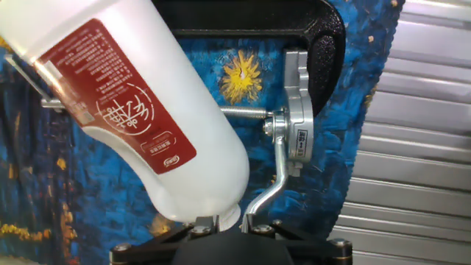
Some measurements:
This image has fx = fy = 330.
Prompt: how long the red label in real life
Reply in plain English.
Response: Somewhere around 5 inches.

